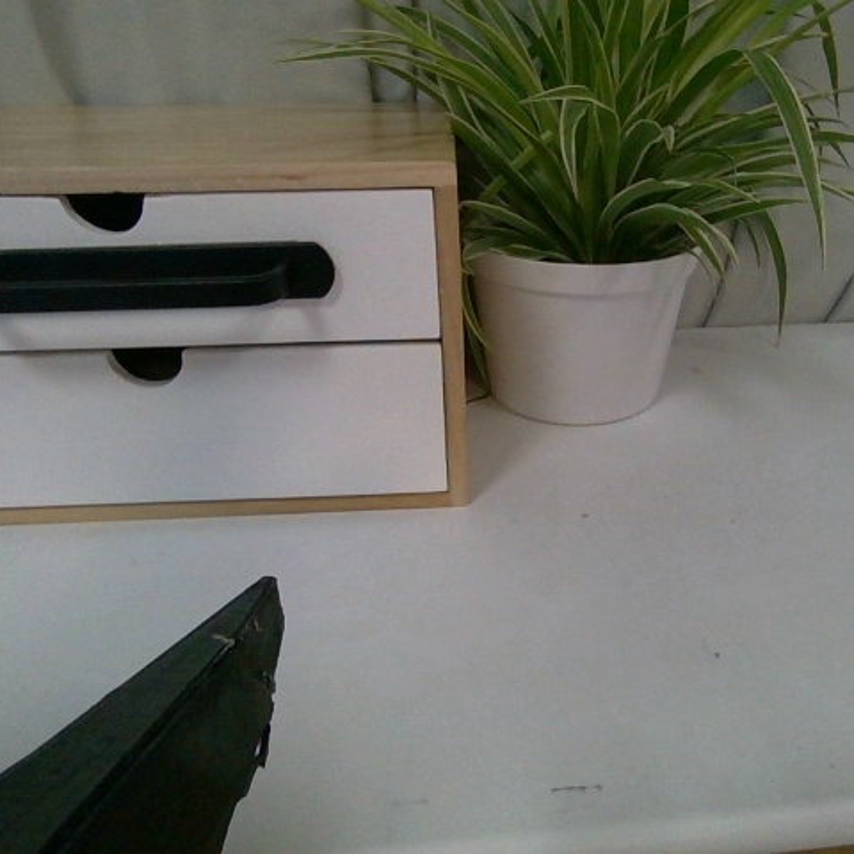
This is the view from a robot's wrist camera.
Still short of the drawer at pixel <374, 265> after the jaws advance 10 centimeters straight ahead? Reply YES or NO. YES.
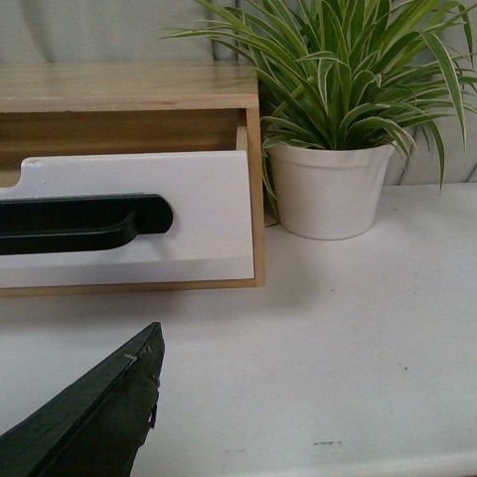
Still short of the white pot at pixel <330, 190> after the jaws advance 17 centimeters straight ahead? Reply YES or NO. YES.
